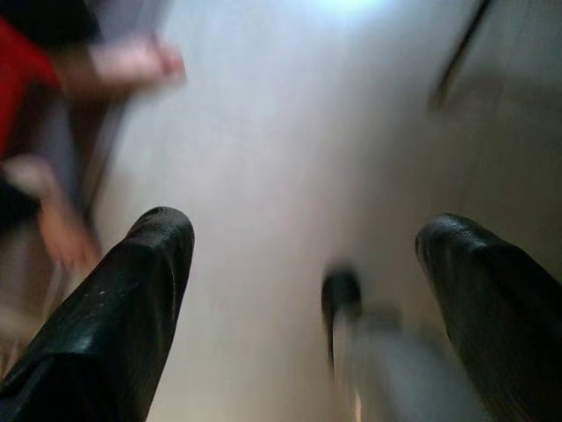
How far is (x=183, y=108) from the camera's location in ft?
2.269

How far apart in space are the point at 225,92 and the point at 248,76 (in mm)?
55

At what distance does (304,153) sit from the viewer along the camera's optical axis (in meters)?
0.673

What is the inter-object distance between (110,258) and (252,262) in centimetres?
59.2

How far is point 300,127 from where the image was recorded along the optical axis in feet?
2.225

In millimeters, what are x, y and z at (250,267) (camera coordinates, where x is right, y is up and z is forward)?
(-61, -105, 655)

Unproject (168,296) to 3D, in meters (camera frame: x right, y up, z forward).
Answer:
(-0.026, -0.019, 0.080)

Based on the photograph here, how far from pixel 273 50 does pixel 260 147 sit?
194 millimetres

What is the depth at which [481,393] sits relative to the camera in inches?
2.96

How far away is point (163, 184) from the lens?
0.676 m

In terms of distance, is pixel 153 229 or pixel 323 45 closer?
pixel 153 229

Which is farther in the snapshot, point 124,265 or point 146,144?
point 146,144

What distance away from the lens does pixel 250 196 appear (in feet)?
2.186

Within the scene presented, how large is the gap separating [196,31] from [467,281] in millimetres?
763

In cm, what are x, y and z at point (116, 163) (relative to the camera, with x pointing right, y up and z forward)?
(-32.3, 9.0, 68.7)

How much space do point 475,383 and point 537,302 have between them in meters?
0.026

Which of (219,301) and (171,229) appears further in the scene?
(219,301)

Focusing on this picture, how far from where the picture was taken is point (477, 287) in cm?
7.4

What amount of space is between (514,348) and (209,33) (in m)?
0.767

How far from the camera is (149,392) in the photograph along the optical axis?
0.240 feet

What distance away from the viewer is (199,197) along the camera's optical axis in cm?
67.0
